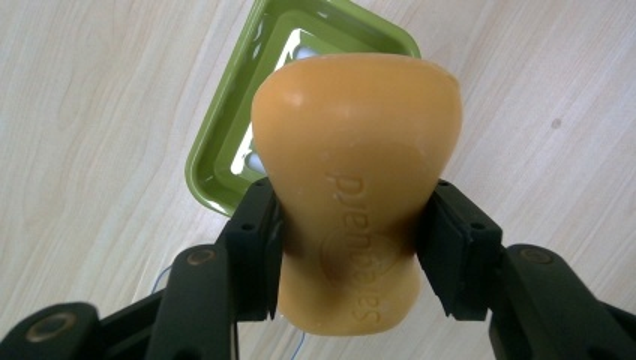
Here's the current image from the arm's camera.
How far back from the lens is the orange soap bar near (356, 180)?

7.5cm.

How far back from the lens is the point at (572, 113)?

20.5cm.

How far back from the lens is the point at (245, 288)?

7.4cm.

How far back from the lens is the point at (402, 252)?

9.0cm.

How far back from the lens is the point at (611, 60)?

20.0cm.

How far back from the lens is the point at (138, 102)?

20.2cm.

